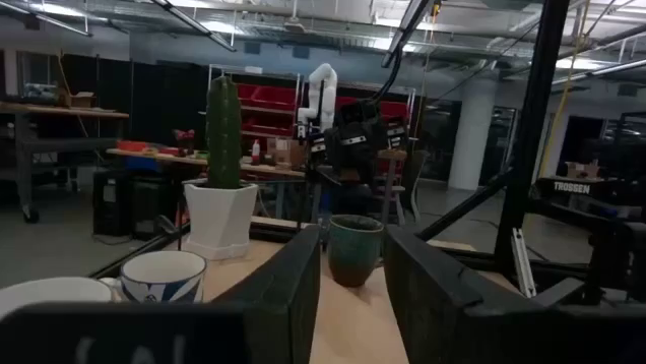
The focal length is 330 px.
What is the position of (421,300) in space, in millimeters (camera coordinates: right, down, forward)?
(23, 27, 75)

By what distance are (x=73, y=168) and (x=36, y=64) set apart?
1.39 metres

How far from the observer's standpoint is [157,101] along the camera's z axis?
3696 millimetres

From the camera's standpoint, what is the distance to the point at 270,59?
15.573 feet

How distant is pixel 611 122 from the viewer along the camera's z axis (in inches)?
177.73

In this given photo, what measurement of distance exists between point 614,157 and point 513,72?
5.535 feet

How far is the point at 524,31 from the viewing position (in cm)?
362.2

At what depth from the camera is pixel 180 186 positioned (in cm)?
290.7

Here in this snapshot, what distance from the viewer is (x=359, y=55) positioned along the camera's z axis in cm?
460.0

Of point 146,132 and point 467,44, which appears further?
point 467,44

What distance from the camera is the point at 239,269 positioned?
522 millimetres

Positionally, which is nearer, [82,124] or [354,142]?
[354,142]

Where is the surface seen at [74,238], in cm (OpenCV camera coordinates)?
(-209.8, 47.6, 276.4)

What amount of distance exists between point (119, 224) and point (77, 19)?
3.52 metres

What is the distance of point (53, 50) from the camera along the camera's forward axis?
4338 millimetres

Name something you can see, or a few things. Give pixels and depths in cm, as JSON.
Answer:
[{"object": "brown mug", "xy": [353, 248], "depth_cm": 48.8}]

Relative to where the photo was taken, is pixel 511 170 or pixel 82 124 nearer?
pixel 511 170

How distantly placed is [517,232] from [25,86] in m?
4.85
